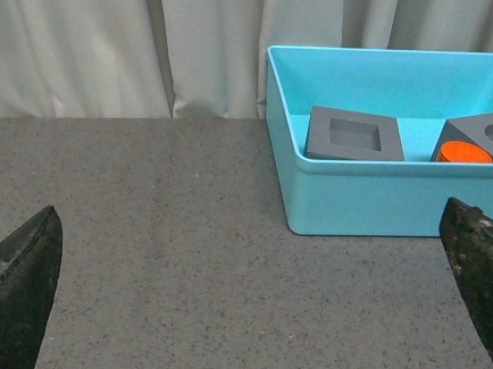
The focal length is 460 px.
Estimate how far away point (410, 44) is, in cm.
60.7
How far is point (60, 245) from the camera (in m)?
0.100
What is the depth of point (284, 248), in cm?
44.1
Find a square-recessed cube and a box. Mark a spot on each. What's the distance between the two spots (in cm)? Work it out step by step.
Square-recessed cube: at (341, 133), depth ≈ 47.3 cm
Box: at (409, 189), depth ≈ 40.5 cm
Gap across the image ≈ 6.5 cm
Depth gap = 47.3 - 40.5 = 6.8 cm
Total distance = √(gap across the image² + depth gap²) = √(6.5² + 6.8²) = 9.4 cm
